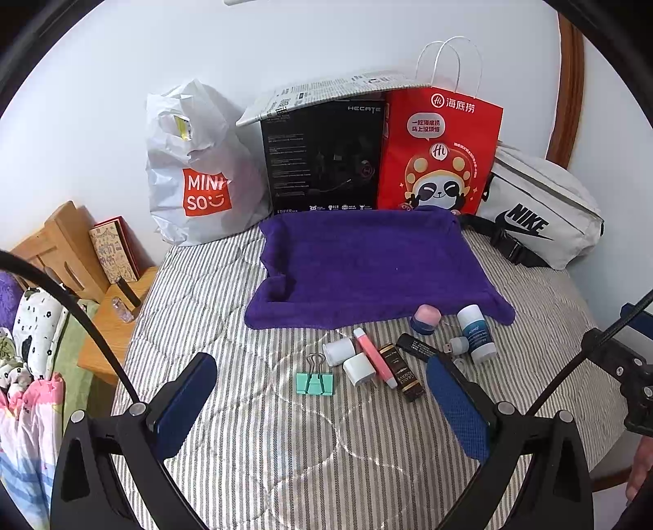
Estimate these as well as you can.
how far apart the black Hecate box at pixel (326,159) and the black stick at pixel (416,347)
Report lengths in centimetres. -> 33.8cm
how far apart the dark brown stick at pixel (402,371) and the purple towel at pixel (367,261)
Report lengths in centimetres. -> 19.1cm
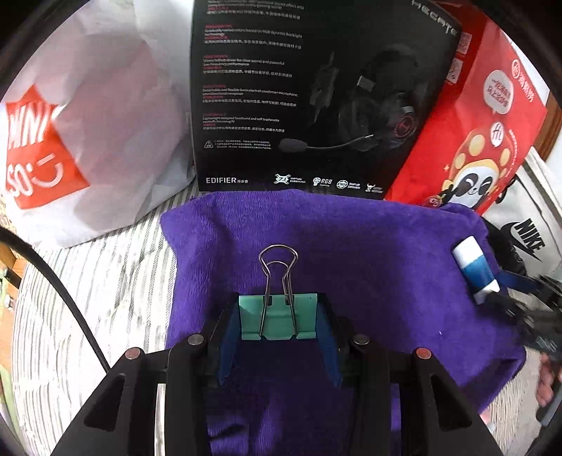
how far apart the black headset box at pixel (299,95) and the purple towel at pixel (351,253)
Report lengths in centimetres. -> 13.4cm
how far apart the striped sheet at pixel (105,281) and the green binder clip at pixel (278,317)
Report lengths in centimetres. -> 14.5cm
